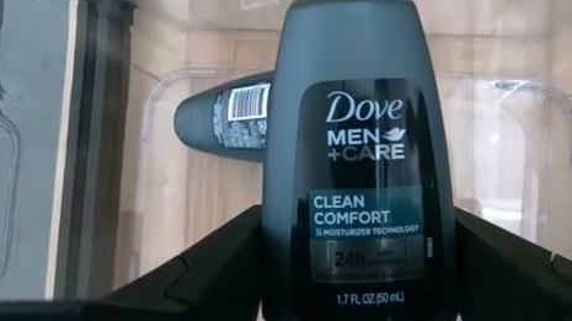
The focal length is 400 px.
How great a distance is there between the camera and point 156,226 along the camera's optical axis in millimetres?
222

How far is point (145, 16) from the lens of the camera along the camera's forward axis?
231mm

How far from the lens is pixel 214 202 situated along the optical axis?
0.216 meters

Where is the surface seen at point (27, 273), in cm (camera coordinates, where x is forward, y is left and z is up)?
(19.4, 11.9, -5.2)

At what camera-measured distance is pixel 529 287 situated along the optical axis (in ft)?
0.205

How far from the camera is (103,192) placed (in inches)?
8.66

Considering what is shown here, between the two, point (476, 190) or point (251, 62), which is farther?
point (251, 62)

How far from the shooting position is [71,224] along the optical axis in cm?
20.9

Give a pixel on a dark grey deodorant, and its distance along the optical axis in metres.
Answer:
(364, 180), 0.079 metres

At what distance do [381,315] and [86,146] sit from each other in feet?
0.612

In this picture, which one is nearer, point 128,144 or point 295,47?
point 295,47

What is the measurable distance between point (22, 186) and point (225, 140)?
9.6cm

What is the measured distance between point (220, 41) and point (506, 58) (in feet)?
0.489

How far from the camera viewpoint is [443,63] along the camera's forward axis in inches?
7.68

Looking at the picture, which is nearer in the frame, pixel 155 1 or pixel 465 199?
pixel 465 199

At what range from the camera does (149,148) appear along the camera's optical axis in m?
0.226

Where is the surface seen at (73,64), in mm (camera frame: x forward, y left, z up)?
(212, 108, 49)

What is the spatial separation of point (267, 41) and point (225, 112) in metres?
0.055
